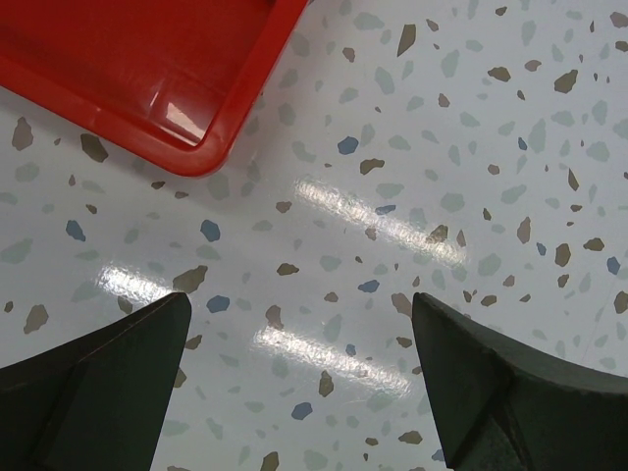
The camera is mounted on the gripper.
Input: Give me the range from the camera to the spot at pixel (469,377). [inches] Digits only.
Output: 3.7
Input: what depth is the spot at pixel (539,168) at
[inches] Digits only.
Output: 11.8
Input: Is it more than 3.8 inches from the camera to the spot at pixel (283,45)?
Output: Yes.
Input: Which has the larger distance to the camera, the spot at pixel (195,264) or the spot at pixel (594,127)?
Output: spot at pixel (594,127)
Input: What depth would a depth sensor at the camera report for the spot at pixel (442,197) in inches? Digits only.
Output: 11.4
